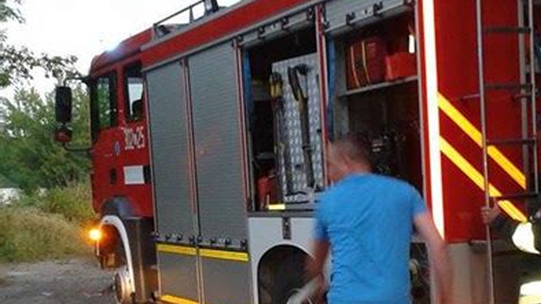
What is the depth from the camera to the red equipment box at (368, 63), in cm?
633.6
